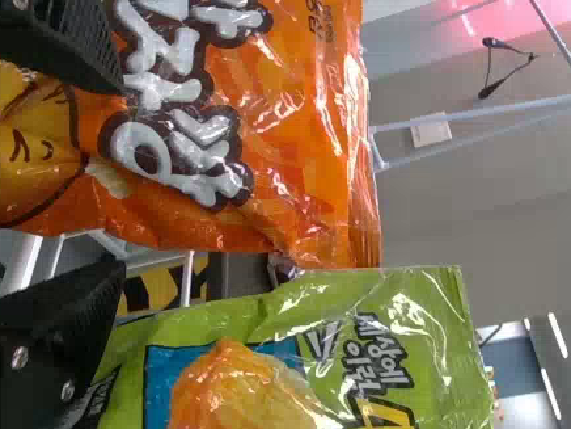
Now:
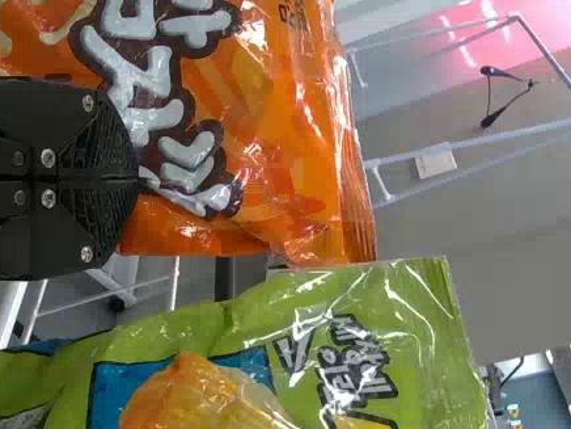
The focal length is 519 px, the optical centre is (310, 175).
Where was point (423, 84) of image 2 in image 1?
[423, 51]
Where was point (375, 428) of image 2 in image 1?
[393, 413]
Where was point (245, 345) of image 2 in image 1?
[278, 335]
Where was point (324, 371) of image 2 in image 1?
[349, 362]
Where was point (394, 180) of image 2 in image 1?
[389, 147]
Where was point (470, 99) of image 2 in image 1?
[469, 69]
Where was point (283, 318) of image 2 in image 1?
[311, 312]
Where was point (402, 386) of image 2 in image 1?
[418, 379]
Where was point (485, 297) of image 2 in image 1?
[471, 266]
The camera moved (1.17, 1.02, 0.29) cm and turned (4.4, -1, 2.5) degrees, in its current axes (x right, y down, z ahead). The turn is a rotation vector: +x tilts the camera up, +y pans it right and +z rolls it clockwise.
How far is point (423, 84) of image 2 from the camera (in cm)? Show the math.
Same point in image 1: (423, 51)
Lens distortion: small
Without the rotation = (423, 51) rotated by (-4.4, 1, -2.5) degrees = (426, 87)
Parallax in x = 426 - 423 = 3 px, too small to triangulate
Estimated depth ~ 182.1 cm
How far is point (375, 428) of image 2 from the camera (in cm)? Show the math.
Same point in image 1: (393, 413)
Lens distortion: small
Without the rotation = (393, 413) rotated by (-4.4, 1, -2.5) degrees = (417, 460)
Parallax in x = 417 - 375 = 42 px
Pixels from centre = 417 - 310 = 107 px
Depth = (focal length * move right - pixels from centre * move ahead) / parallax = (519 * 1.17 - 107 * 0.29) / 42 = (607.23 - 31.03) / 42 = 576.2 / 42 = 13.7 cm
